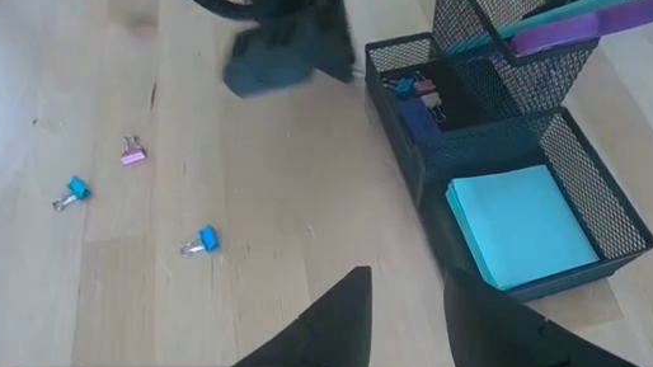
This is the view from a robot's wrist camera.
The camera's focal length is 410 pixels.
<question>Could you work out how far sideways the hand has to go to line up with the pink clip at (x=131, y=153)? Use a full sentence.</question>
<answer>To be in line with the pink clip at (x=131, y=153), the fingertips should slide 18.6 centimetres to the left.</answer>
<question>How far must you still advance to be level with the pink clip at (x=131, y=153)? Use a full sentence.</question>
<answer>In the pointing direction, the distance still to close between the jaws and the pink clip at (x=131, y=153) is 19.7 centimetres.</answer>
